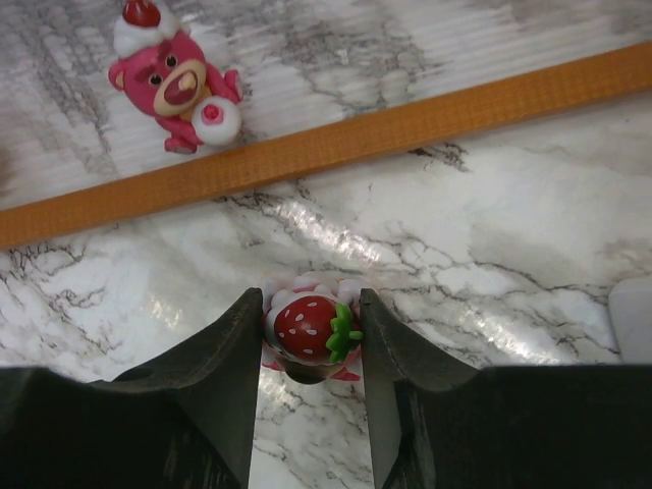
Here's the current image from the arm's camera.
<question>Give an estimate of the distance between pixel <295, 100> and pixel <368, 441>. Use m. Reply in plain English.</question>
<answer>Looks like 0.180 meters.</answer>
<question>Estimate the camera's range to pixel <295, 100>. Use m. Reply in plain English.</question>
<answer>Close to 0.218 meters.</answer>
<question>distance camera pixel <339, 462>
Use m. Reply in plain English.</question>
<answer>About 0.191 meters.</answer>
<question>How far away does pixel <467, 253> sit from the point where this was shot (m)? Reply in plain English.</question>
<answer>Around 0.195 meters.</answer>
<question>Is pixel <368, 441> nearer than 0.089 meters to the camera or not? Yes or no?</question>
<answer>no</answer>
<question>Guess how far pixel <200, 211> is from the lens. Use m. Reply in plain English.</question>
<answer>Approximately 0.220 meters.</answer>
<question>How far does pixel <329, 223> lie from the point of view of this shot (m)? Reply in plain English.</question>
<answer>That's 0.207 meters.</answer>
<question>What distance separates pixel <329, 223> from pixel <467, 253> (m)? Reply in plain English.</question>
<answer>About 0.070 meters.</answer>
